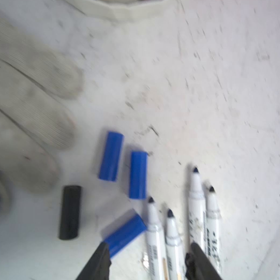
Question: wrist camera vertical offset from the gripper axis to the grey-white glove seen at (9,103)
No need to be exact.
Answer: 6 cm up

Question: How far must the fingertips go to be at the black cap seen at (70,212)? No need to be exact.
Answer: 7 cm

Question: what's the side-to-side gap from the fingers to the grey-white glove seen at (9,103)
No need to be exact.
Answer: 10 cm left

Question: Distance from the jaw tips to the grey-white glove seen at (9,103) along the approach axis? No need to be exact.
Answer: 7 cm

